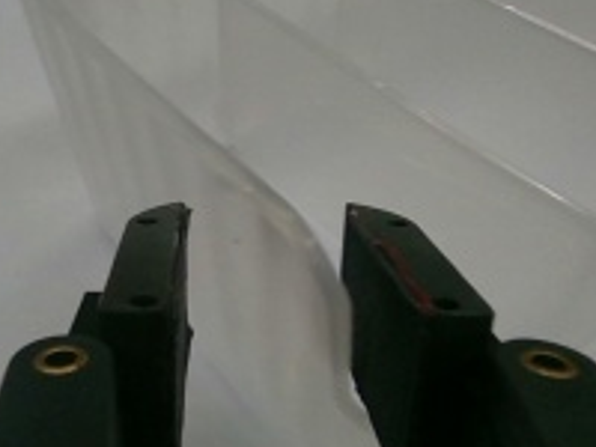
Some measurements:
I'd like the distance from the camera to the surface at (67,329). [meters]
0.177
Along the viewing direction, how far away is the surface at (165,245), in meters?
0.091
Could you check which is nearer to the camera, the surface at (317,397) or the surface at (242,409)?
surface at (317,397)
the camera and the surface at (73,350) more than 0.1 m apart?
Nope.
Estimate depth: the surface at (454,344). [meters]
0.077
